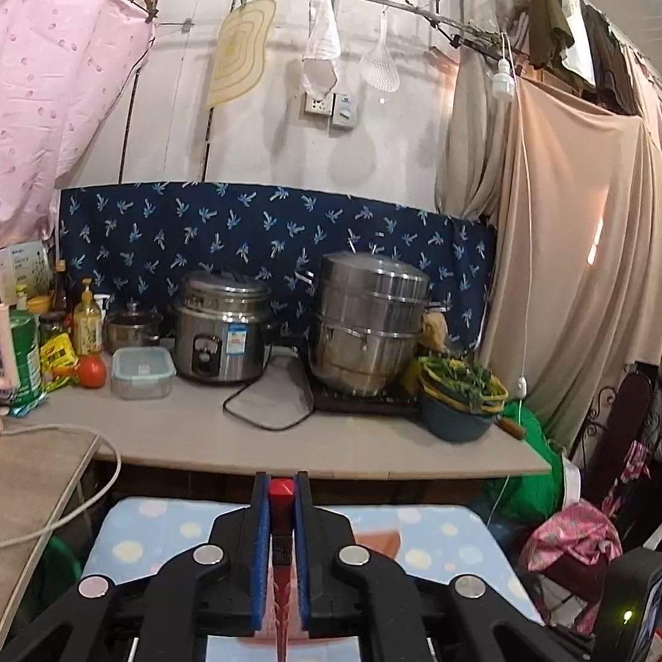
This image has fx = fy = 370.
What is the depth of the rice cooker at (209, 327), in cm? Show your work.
True span ≈ 21.7 cm
Endpoints: (176, 325), (263, 331)
Apparent span = √((263 - 176)² + (331 - 325)²) = 87 px
Distance = focal length · true span / apparent span = 370 · 21.7 / 87 = 92.3 cm
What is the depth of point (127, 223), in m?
1.010
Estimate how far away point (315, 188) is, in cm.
111.0
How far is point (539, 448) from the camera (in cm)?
93.3
